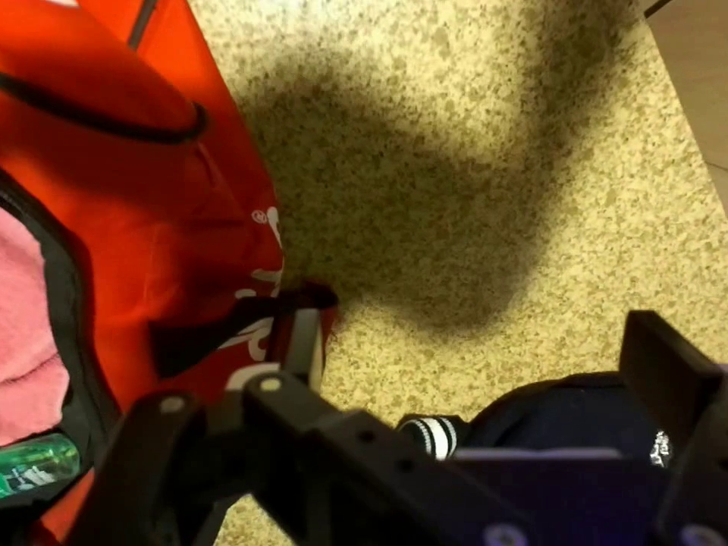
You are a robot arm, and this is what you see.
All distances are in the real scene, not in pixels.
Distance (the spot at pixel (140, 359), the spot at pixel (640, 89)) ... 0.358 m
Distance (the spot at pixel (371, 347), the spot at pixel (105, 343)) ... 0.215 m
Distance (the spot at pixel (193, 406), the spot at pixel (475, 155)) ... 0.312 m
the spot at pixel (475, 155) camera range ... 0.380 m
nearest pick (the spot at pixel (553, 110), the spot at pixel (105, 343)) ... the spot at pixel (105, 343)
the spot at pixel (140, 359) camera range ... 0.280 m
